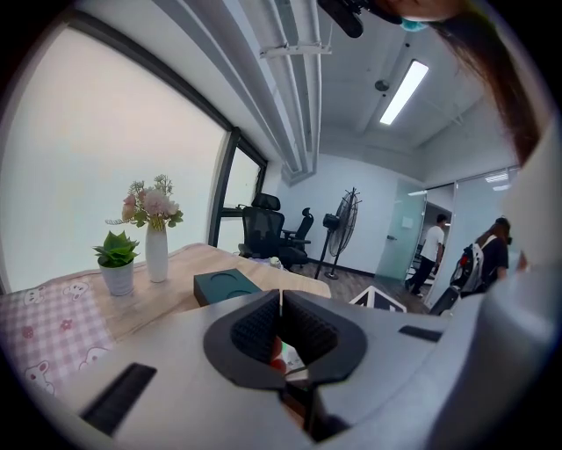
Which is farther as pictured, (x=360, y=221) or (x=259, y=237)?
(x=360, y=221)

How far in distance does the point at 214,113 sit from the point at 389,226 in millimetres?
3581

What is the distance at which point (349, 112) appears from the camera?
2.115m

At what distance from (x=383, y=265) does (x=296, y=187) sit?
2742 mm

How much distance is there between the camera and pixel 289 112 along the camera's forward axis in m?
1.068

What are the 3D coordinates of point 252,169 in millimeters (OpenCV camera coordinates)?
(-403, -815, 1830)

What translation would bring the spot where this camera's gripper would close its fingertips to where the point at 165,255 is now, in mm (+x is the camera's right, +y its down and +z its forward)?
(-384, 47, 241)

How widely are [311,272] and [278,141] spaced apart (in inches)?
95.16

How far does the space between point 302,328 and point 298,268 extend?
277.8cm

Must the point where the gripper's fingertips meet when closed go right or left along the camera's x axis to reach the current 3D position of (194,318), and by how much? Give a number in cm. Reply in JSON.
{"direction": "left", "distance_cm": 5.5}

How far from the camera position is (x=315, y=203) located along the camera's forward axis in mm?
2871

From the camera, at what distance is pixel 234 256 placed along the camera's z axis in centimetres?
72.5

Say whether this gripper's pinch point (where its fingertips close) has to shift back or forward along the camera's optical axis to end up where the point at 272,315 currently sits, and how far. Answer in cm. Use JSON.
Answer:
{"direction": "back", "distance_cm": 2.0}

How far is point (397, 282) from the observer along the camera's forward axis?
2.435 m

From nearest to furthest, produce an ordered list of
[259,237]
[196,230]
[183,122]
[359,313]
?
[359,313] → [183,122] → [196,230] → [259,237]

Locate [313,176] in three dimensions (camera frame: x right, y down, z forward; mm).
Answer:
(748, -1108, 2862)

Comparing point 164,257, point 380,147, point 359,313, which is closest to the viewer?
point 359,313

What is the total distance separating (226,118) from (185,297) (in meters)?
1.419

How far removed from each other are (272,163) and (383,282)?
3.440 m

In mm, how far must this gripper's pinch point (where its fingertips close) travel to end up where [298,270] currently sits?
2658

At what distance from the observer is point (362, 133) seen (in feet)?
8.073

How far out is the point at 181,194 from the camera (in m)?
0.916

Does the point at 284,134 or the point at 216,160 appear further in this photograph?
the point at 284,134

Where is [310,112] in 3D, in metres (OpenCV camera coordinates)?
(0.285, -1.064, 1.011)

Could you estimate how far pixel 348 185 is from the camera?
2693 millimetres

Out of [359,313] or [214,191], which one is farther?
[214,191]

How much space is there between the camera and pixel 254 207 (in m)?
1.437
